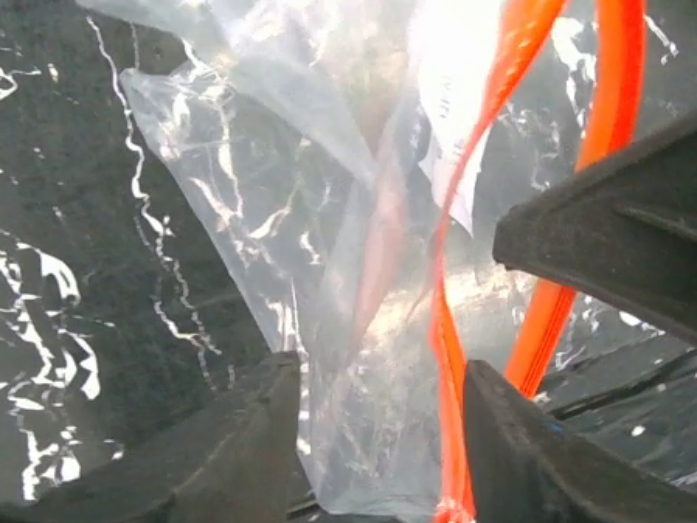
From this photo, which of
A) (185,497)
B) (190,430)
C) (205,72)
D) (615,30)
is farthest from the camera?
(205,72)

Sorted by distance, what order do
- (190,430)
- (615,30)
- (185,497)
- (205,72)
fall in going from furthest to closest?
(205,72)
(615,30)
(190,430)
(185,497)

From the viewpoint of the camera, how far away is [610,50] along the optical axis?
146mm

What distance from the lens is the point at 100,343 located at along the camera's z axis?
0.354 metres

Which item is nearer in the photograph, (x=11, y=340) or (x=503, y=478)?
(x=503, y=478)

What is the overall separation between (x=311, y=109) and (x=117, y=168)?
103mm

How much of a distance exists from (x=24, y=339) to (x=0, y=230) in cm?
5.6

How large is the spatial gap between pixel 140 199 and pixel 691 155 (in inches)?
10.86

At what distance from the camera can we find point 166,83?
1.139ft

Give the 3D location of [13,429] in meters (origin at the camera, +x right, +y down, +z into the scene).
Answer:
(-0.173, 0.087, 0.353)

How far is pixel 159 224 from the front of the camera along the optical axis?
0.352 metres

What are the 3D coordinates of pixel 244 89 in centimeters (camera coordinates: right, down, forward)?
(-5.3, -8.8, 35.2)

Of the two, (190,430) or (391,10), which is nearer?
(190,430)

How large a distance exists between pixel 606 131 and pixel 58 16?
0.286 metres

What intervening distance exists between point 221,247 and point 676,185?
25.4 centimetres

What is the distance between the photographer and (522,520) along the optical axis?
0.087 meters

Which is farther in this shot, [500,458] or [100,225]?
[100,225]

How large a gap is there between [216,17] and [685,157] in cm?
26.5

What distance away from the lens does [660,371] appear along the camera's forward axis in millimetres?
393

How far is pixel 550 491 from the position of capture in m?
0.075

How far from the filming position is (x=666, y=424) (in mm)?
396

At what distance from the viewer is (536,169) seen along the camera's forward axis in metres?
0.372

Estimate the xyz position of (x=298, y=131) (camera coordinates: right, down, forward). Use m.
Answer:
(-0.025, -0.068, 0.356)
